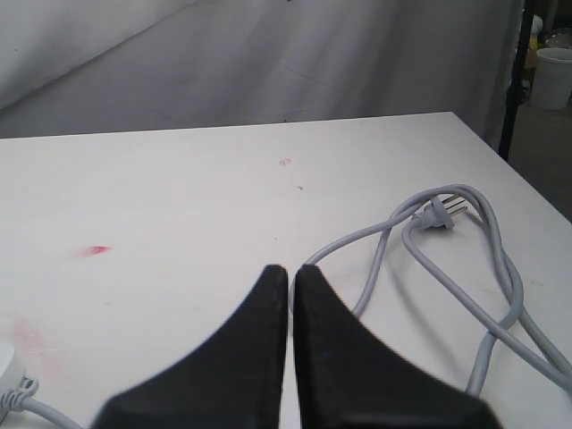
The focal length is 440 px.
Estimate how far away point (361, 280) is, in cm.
38.5
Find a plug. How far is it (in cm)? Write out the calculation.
Position in the image: (438, 214)
Edge pixels: (439, 198), (440, 226)
Span in pixels = √((440 − 439)² + (226 − 198)²) = 28 px
True span ≈ 2.6 cm
Distance from the camera = focal length × true span ÷ span in pixels = 440 × 2.6 ÷ 28 = 40.9 cm
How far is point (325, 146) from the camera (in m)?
0.61
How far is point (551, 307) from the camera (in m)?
0.35
